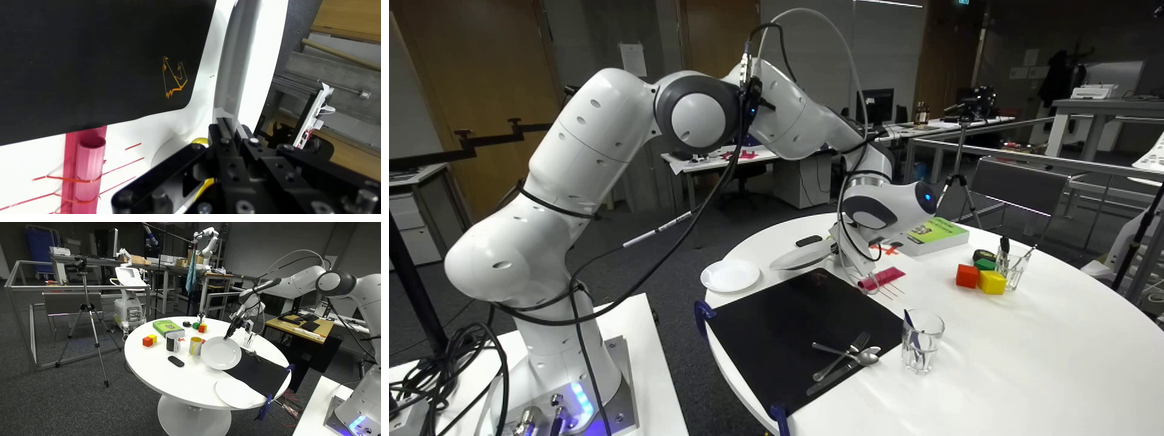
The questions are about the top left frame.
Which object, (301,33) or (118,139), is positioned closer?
(118,139)

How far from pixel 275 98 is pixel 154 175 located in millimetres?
3350

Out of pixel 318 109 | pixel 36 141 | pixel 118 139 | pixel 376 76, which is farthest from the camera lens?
pixel 376 76

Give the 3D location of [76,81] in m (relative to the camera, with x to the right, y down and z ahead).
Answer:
(-0.104, -0.024, 0.191)

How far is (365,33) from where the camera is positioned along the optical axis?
275.2 cm

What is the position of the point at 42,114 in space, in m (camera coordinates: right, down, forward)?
(-0.129, 0.007, 0.181)

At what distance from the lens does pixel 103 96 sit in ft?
0.713

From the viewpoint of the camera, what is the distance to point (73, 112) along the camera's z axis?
0.660 feet

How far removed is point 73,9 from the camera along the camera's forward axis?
16.5cm

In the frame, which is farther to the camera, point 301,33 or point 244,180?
point 301,33

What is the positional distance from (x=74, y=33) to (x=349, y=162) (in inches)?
149.92

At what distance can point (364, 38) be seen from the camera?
276.4 cm

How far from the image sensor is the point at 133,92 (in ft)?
0.802

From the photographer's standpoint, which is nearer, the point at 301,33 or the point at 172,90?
the point at 172,90

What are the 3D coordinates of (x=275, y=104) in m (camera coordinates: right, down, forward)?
(1.399, -0.041, 3.262)

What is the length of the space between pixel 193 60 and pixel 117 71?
0.123 m

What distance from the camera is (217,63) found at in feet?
1.158

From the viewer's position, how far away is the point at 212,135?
5.69 inches

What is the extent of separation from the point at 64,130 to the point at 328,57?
361.2cm

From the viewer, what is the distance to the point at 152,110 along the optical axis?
11.13 inches

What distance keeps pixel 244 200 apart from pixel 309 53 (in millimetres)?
3700

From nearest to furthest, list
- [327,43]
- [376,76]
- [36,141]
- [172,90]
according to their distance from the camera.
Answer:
[36,141] < [172,90] < [376,76] < [327,43]

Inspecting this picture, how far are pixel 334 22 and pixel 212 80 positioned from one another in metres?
3.545
